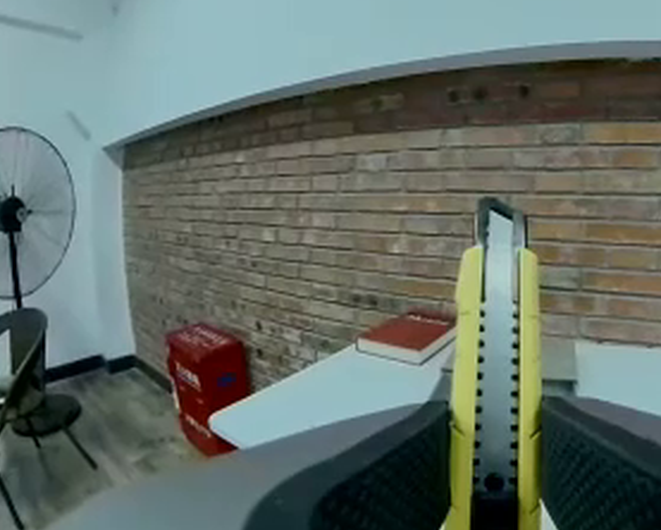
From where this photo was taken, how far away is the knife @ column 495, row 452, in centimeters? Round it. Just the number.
10
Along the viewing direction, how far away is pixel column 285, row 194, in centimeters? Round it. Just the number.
128
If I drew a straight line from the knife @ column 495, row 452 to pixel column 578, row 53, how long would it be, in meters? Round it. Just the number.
0.80
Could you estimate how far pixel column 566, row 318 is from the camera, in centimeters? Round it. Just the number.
70
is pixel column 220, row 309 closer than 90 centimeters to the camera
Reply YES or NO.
NO
